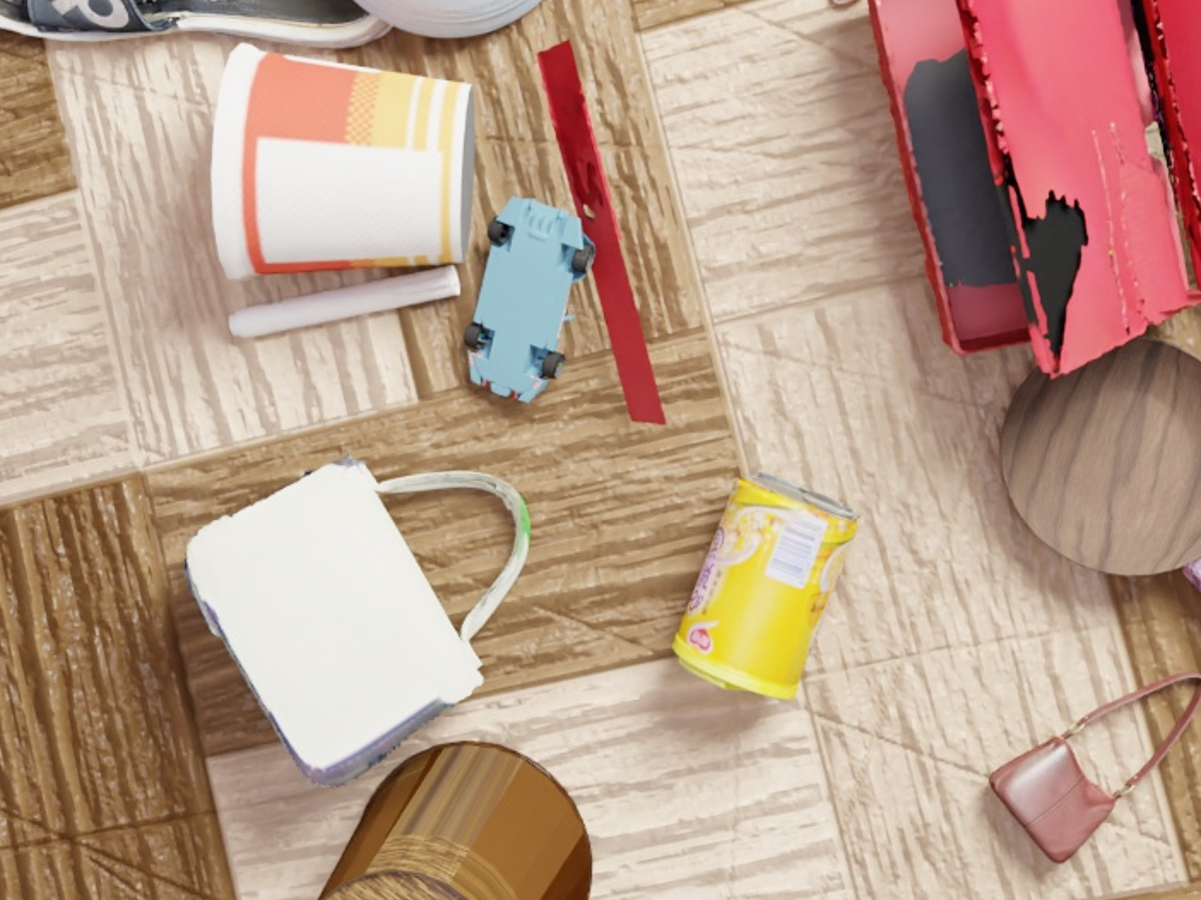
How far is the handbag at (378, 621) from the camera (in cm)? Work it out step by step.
Opposite edges: (241, 674), (521, 495)
Physical size parallel to the image plane ≈ 18.0 cm
Size in pixels = √((521 - 241)² + (674 - 495)²) = 332 px
Focal length ≈ 1570 px
Distance = focal length × physical size / size in pixels = 1570 × 18.0 / 332 = 85.1 cm
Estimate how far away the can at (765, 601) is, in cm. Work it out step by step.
Opposite edges: (801, 487), (726, 687)
Physical size parallel to the image plane ≈ 11.0 cm
Size in pixels = √((801 - 726)² + (687 - 487)²) = 214 px
Distance = focal length × physical size / size in pixels = 1570 × 11.0 / 214 = 80.7 cm
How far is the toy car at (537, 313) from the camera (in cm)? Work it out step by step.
Opposite edges: (553, 206), (498, 396)
Physical size parallel to the image plane ≈ 10.7 cm
Size in pixels = √((553 - 498)² + (396 - 206)²) = 198 px
Distance = focal length × physical size / size in pixels = 1570 × 10.7 / 198 = 84.8 cm
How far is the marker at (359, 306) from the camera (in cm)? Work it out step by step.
Opposite edges: (228, 327), (459, 279)
Physical size parallel to the image plane ≈ 13.1 cm
Size in pixels = √((459 - 228)² + (327 - 279)²) = 236 px
Distance = focal length × physical size / size in pixels = 1570 × 13.1 / 236 = 87.1 cm
